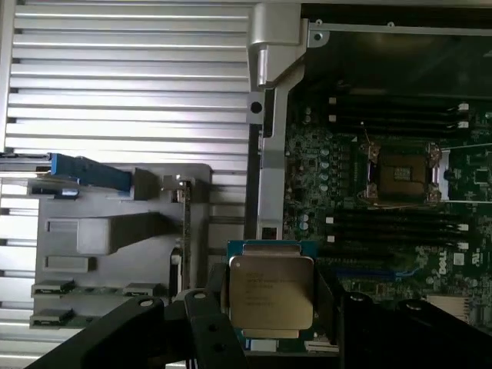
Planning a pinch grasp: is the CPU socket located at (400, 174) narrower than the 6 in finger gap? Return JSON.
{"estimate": true}
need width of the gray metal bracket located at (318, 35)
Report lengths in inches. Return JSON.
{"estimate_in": 0.6}
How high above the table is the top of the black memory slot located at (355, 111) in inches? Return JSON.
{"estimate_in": 1.3}
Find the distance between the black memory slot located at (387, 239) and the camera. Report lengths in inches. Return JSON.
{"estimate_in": 13.7}
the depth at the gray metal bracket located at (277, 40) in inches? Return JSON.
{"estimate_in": 8.3}
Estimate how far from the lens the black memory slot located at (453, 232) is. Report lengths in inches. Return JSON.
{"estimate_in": 13.4}
